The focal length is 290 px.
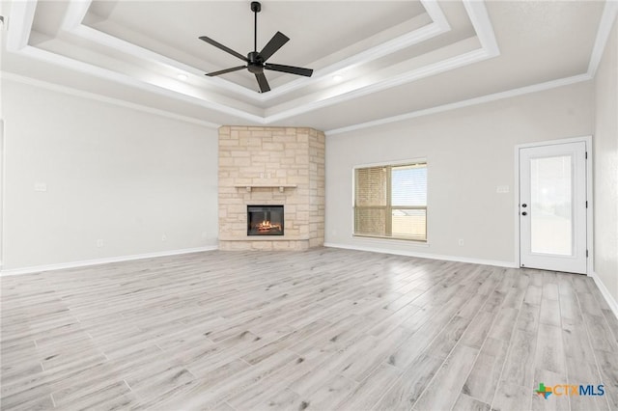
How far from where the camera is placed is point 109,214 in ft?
16.5

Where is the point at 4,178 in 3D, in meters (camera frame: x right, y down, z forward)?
(-4.25, -0.37, 4.06)

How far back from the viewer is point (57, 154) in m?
4.51

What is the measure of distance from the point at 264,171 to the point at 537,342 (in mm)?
5410

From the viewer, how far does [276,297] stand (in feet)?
10.2

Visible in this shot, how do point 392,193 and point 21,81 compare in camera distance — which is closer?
point 21,81

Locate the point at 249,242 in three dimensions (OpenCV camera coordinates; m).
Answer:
(-1.31, 0.82, 6.45)

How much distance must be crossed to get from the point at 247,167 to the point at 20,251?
391 cm

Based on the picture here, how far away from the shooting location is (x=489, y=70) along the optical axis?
392 centimetres

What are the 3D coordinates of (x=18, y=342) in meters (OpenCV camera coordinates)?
(-2.09, 0.98, 2.10)

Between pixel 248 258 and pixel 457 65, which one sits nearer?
pixel 457 65

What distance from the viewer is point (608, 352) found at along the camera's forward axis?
193 centimetres

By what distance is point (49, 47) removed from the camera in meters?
3.64

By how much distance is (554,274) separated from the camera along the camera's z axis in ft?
13.4

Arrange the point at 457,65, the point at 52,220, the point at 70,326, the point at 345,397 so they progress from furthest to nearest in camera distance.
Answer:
the point at 52,220 → the point at 457,65 → the point at 70,326 → the point at 345,397

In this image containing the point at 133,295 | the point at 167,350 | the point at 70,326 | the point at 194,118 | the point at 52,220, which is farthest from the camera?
the point at 194,118

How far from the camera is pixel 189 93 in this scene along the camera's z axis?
16.6 feet

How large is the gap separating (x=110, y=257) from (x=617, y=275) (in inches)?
262

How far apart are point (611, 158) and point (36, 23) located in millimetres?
6370

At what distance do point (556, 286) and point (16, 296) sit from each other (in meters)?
6.17

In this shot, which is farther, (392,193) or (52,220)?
(392,193)

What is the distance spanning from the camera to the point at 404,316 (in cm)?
254

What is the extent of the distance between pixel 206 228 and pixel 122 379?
4.90 metres
